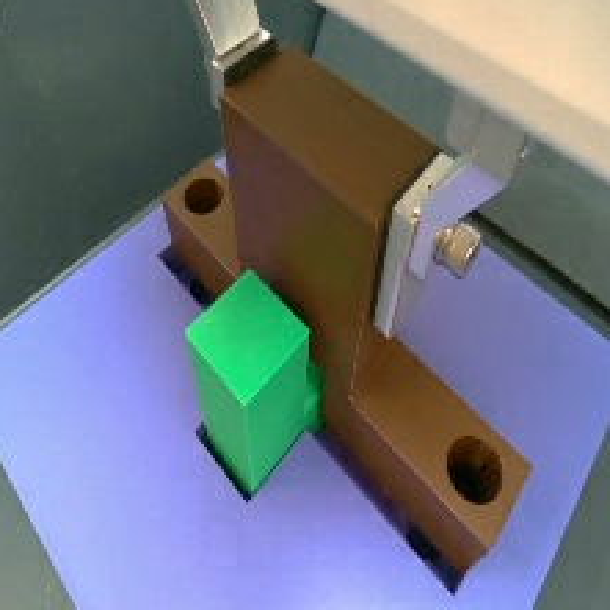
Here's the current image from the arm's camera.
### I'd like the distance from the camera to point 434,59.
7.6 cm

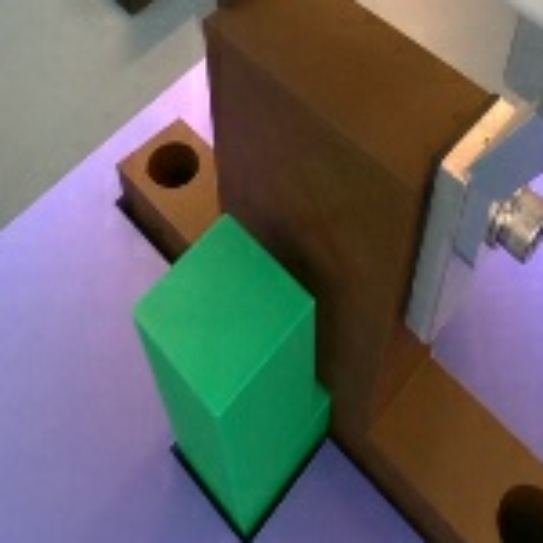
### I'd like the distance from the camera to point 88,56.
35.1 cm

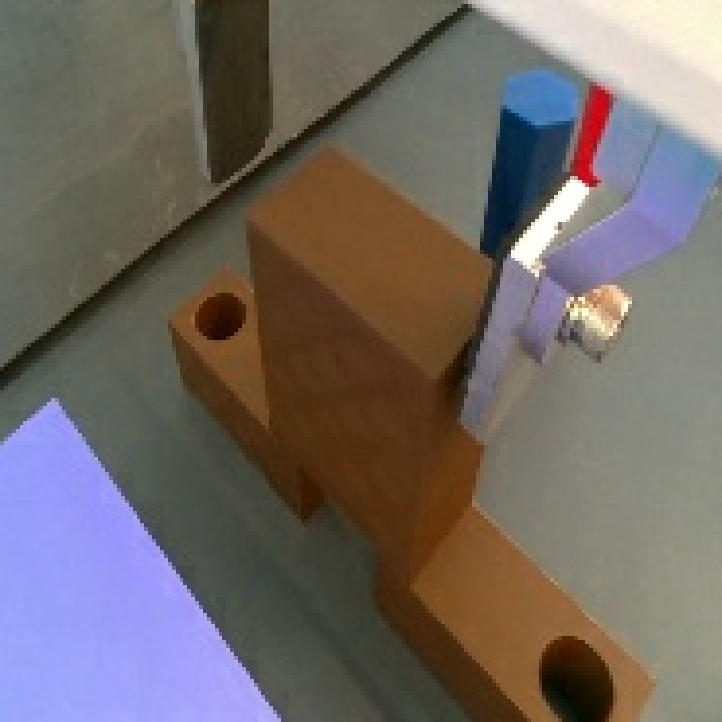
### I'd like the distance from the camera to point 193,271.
28.6 cm

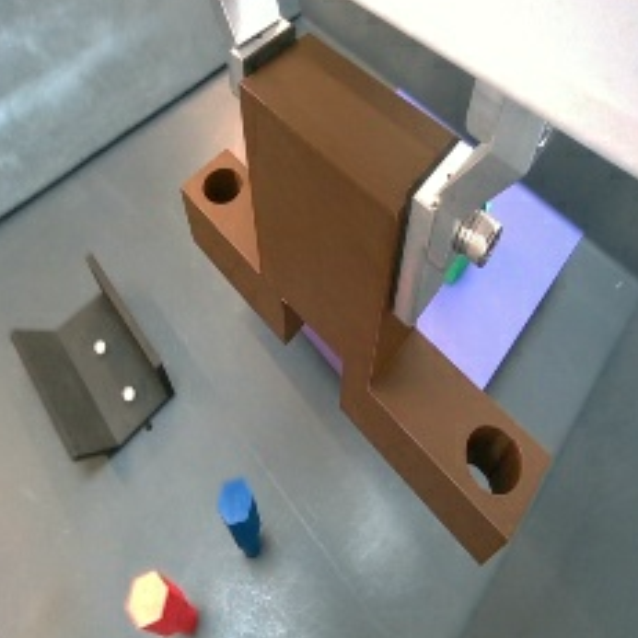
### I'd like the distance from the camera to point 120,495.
35.6 cm

